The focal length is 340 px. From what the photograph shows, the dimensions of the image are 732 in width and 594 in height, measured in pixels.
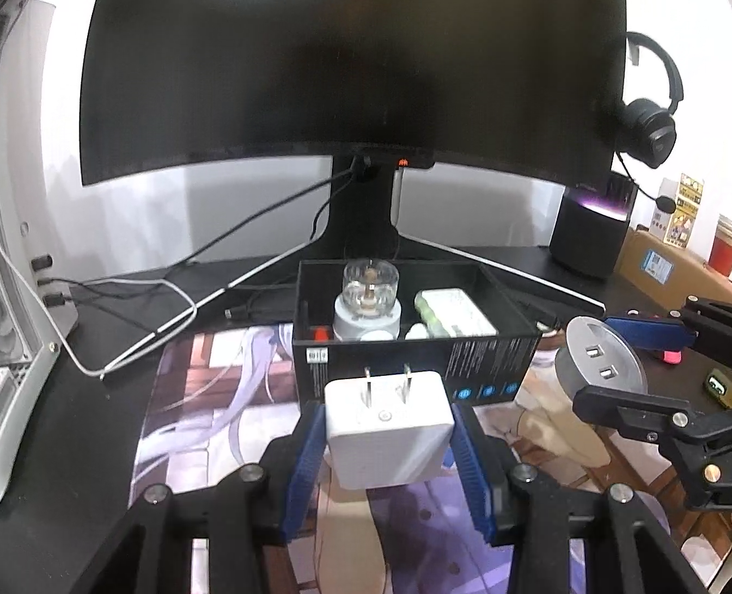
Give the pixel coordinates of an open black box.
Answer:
[414, 360]

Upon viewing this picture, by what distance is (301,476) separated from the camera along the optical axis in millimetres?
82

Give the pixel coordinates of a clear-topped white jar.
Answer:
(367, 309)

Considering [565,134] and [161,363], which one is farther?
[565,134]

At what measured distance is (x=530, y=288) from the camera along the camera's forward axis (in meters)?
0.434

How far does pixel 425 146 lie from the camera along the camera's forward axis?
28.6 centimetres

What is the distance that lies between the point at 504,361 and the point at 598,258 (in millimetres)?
412

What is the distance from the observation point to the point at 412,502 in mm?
176

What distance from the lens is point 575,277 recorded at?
1.639ft

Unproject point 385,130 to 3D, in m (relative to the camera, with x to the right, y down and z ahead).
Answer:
(0.015, -0.148, 0.271)

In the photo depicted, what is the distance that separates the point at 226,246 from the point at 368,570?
599mm

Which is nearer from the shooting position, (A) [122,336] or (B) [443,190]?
(A) [122,336]

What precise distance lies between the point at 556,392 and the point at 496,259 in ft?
1.019

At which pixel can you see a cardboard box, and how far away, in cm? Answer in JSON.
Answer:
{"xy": [664, 271], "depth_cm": 43.6}

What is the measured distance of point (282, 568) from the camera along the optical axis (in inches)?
5.24

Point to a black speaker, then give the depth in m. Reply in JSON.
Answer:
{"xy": [593, 238], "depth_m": 0.467}

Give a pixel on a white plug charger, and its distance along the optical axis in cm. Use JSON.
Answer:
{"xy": [389, 431], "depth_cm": 10.4}

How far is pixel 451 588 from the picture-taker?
0.408 ft

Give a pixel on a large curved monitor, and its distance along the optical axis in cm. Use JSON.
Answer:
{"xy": [348, 64], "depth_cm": 23.2}

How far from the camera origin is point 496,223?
2.412ft

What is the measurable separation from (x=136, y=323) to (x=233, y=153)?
0.217m

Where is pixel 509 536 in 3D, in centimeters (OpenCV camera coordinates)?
(3.2, 5.5, 5.7)

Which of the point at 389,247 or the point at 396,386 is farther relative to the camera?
the point at 389,247
